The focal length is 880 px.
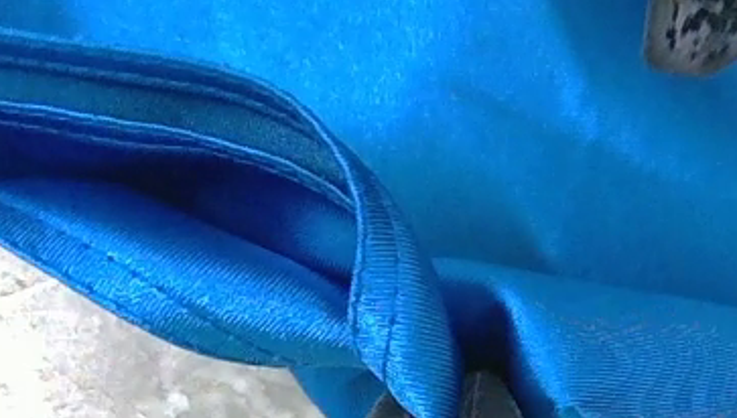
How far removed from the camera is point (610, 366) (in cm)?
14.2

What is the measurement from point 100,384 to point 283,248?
50mm

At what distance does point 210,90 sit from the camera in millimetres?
155

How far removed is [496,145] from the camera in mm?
181

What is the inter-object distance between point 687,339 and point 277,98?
0.084 meters

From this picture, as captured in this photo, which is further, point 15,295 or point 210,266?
point 15,295

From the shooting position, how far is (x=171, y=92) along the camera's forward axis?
0.514 ft

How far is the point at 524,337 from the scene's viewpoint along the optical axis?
138 mm

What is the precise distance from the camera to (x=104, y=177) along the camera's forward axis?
0.543 ft

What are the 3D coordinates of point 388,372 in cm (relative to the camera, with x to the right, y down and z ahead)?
(0.3, 2.2, 12.1)

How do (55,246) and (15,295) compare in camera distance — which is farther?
(15,295)

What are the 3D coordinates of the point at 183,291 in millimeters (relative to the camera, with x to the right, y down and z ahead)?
(-29, 14, 147)

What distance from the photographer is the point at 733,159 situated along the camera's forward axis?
0.183 metres

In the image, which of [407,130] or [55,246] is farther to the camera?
[407,130]

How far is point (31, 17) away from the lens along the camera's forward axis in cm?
18.7

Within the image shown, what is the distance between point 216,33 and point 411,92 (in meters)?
0.041

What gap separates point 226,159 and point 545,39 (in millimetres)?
71

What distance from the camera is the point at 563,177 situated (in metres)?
0.181

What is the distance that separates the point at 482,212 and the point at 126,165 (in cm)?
6.8

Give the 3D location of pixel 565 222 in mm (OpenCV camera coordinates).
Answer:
(41, 3, 180)

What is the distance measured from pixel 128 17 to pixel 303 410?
86 mm
